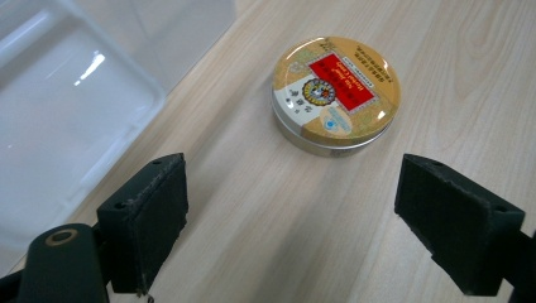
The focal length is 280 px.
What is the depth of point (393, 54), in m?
0.190
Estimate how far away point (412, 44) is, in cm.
19.4
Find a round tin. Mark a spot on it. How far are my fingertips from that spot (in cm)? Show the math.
Where the fingertips would meet: pixel (291, 169), depth ≈ 11.4 cm
Round tin: pixel (335, 85), depth ≈ 15.0 cm
Forward = object depth − fingertip depth = 15.0 − 11.4 = 3.6 cm
Right of the fingertips ≈ 2.7 cm
Down from the fingertips ≈ -4.4 cm
Straight-line distance = √(forward² + right² + down²) = √(3.6² + 2.7² + (-4.4)²) = 6.3 cm
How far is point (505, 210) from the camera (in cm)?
6.2
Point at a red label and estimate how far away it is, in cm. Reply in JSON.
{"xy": [354, 95], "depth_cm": 14.7}
